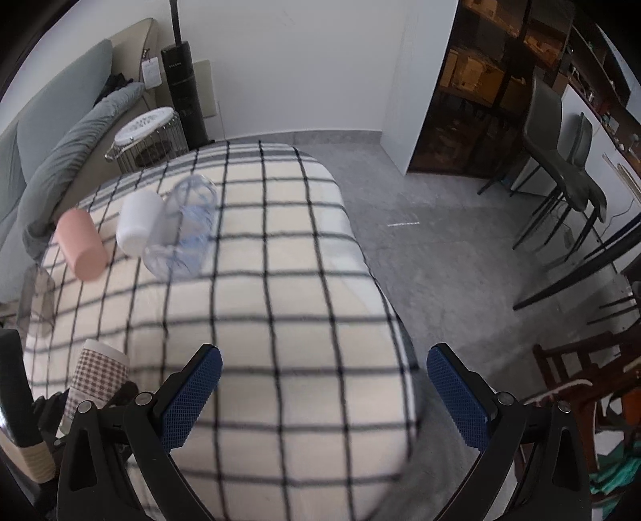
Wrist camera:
- how far away is pixel [280, 141] from the camera in this shot
- 121.4 cm
- How far away does pixel [396, 154] sit from the point where this was shot?
- 119.8 cm
- Can you tell how far pixel [148, 362] is from the camera?
- 19.8 cm
